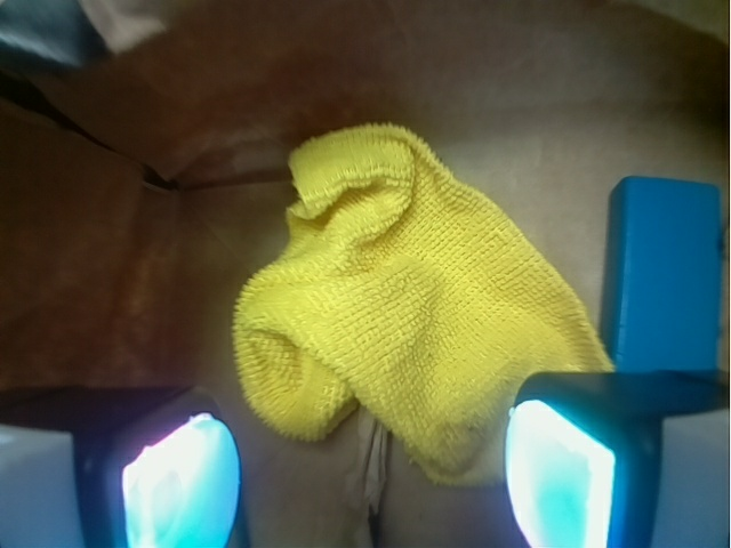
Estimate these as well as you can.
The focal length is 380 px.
point (x=633, y=304) depth from viewpoint: 101 millimeters.
nearer of point (x=434, y=292) and point (x=144, y=160): Point (x=434, y=292).
point (x=368, y=81)–point (x=144, y=160) distance: 80 millimeters.
point (x=713, y=81) camera distance: 101 millimeters.
point (x=368, y=81) observed depth: 122 millimeters.
